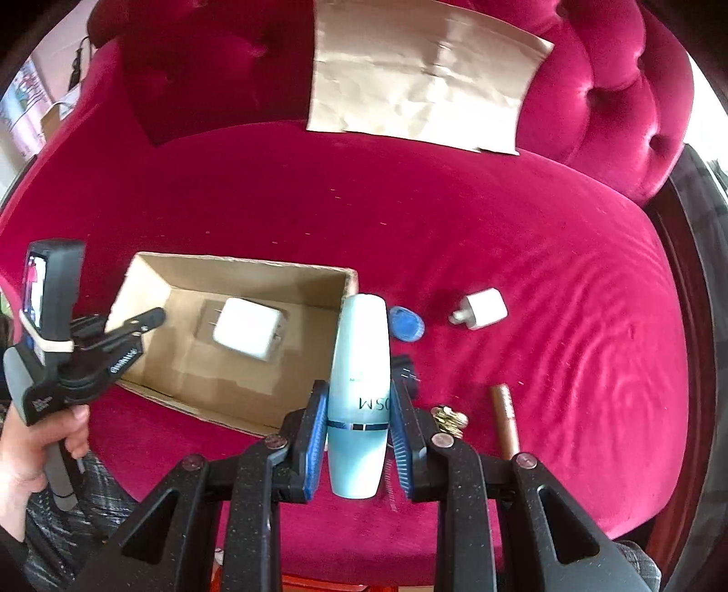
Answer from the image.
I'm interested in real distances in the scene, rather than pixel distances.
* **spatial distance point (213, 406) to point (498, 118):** 0.50 m
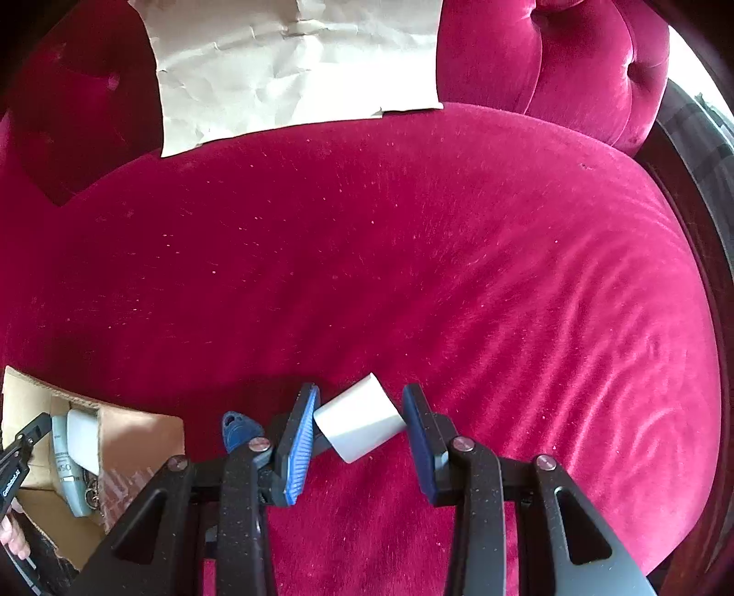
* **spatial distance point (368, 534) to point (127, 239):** 0.29 m
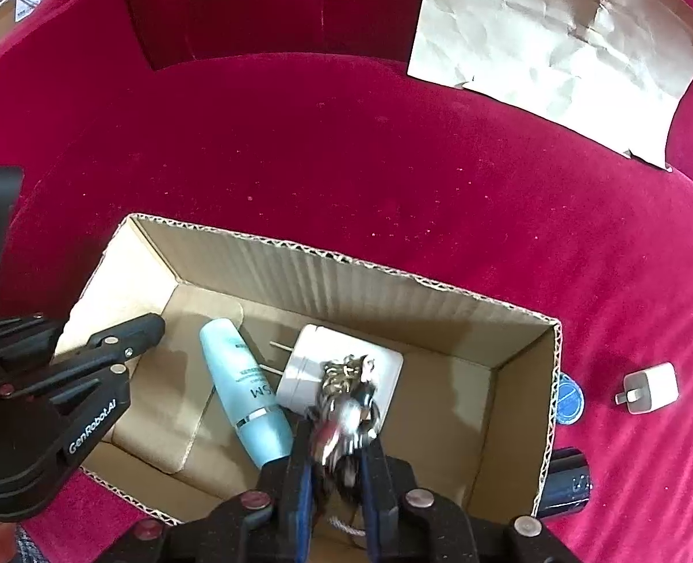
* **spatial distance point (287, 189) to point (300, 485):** 0.20 m
